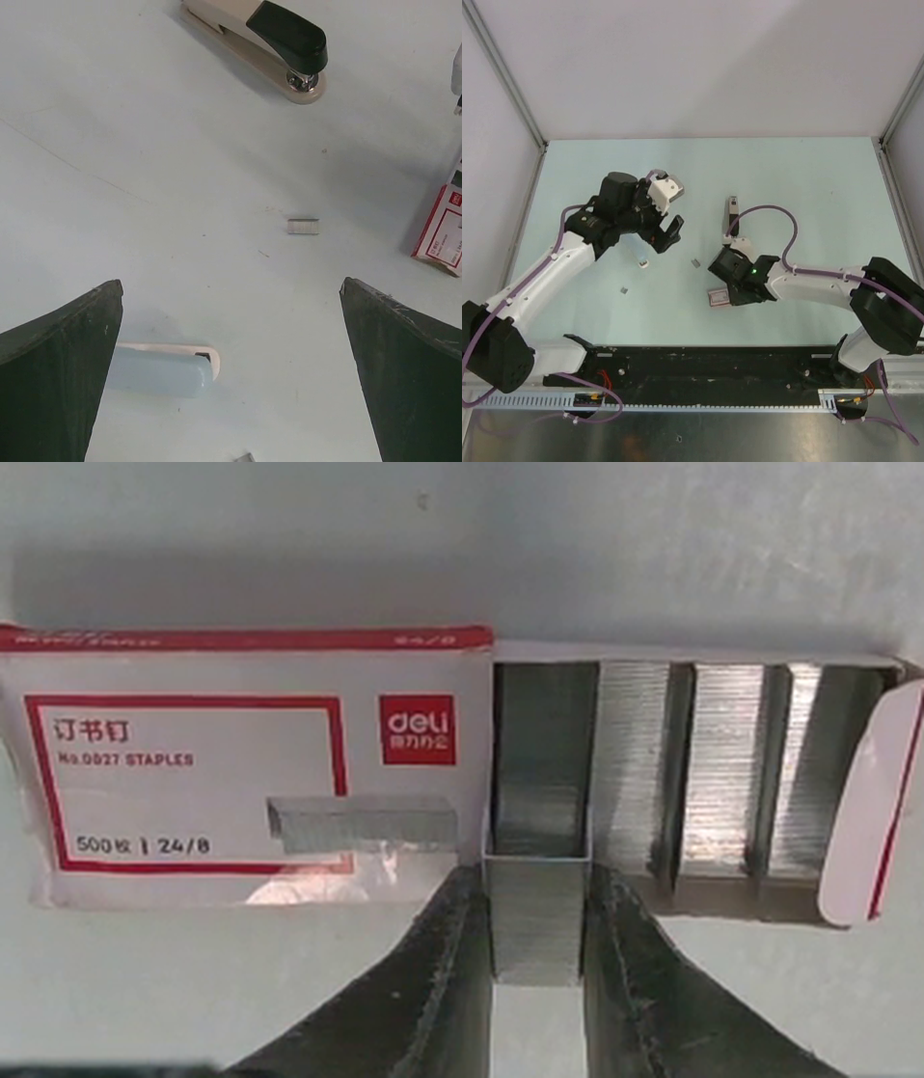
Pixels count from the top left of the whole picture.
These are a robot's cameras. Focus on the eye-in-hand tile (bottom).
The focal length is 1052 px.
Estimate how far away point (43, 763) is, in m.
0.14
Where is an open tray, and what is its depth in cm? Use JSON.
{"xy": [710, 766], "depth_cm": 14.9}
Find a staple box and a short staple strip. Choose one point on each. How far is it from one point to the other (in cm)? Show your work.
Staple box: pixel (229, 766), depth ~ 14.3 cm
Short staple strip: pixel (537, 926), depth ~ 14.2 cm
Difference in the image plane ~ 4.7 cm
Depth difference = 14.3 - 14.2 = 0.1 cm
Distance = sqrt(difference in the image plane**2 + depth difference**2) = sqrt(4.7**2 + 0.1**2) = 4.7 cm
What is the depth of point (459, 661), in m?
0.14
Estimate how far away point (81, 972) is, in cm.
17.1
